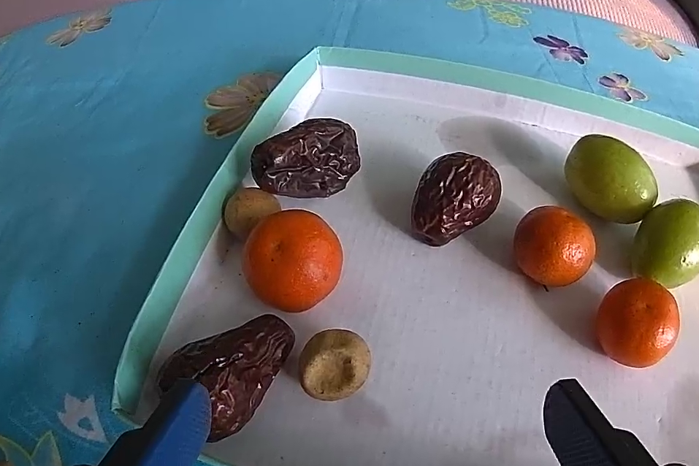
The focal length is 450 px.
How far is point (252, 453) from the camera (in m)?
0.147
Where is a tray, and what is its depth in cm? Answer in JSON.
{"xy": [442, 440], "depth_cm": 15.2}
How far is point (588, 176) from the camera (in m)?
0.197
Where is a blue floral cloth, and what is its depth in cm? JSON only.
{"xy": [17, 215], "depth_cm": 21.2}
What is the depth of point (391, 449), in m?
0.150
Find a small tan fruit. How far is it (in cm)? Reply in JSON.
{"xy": [337, 357], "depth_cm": 14.8}
